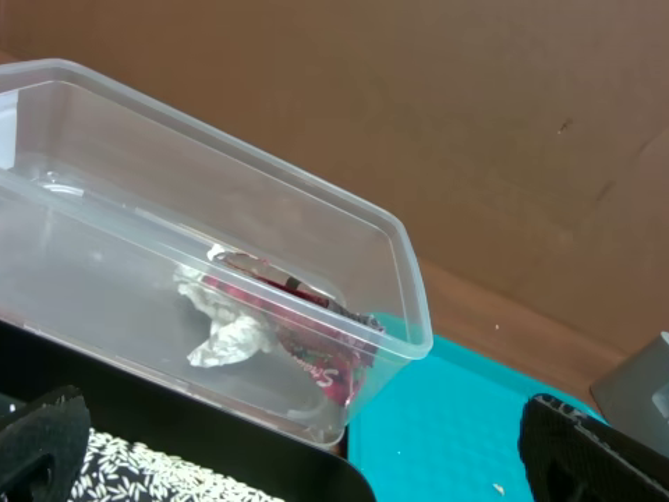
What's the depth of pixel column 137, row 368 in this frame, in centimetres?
26.9 centimetres
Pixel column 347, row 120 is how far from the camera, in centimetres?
56.5 centimetres
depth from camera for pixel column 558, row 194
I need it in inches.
23.5 inches
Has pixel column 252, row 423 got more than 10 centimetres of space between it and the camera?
yes
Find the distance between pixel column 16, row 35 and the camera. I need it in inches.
21.2 inches
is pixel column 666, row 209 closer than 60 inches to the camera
yes
